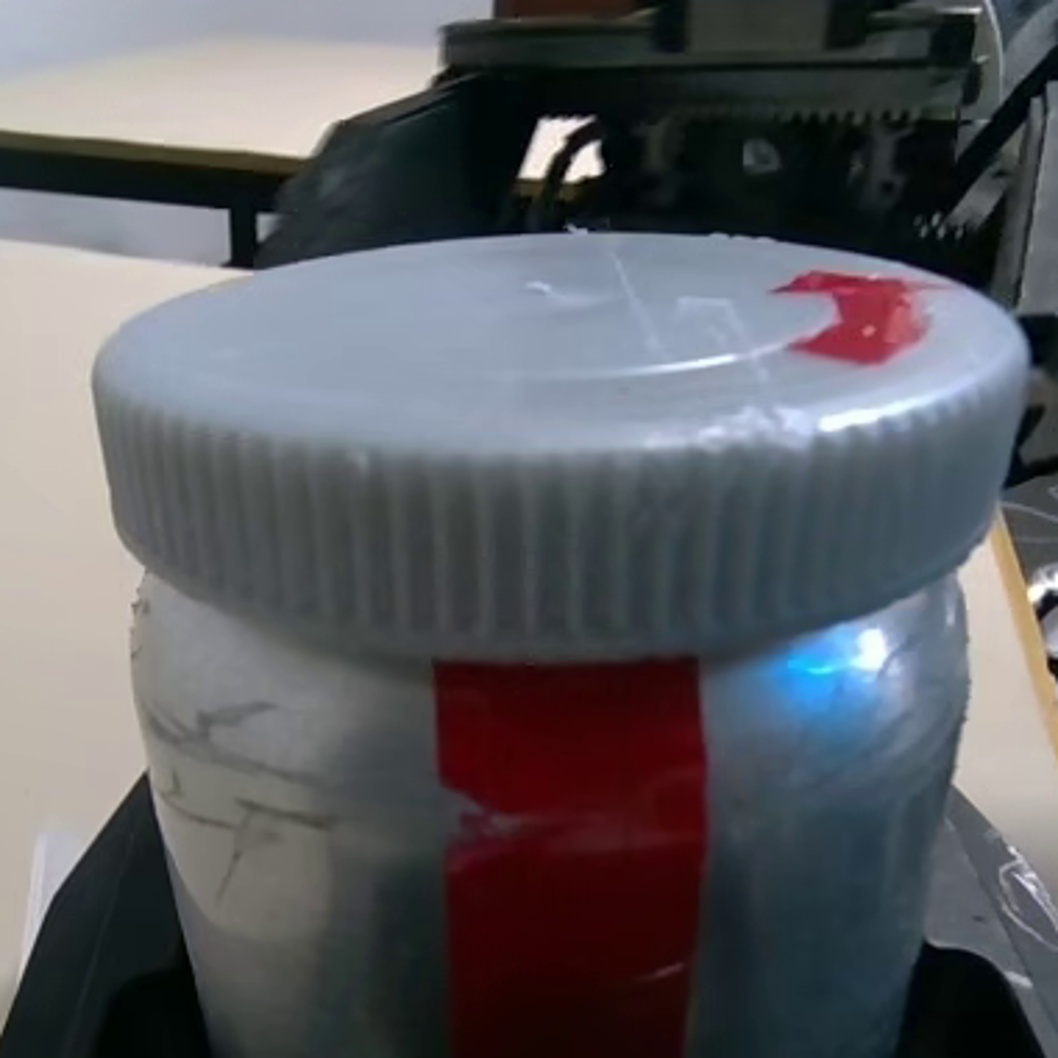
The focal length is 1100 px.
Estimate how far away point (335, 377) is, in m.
0.063
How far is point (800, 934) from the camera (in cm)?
6.9
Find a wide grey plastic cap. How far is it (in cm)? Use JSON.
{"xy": [583, 444], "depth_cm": 5.4}
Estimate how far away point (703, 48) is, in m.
0.172
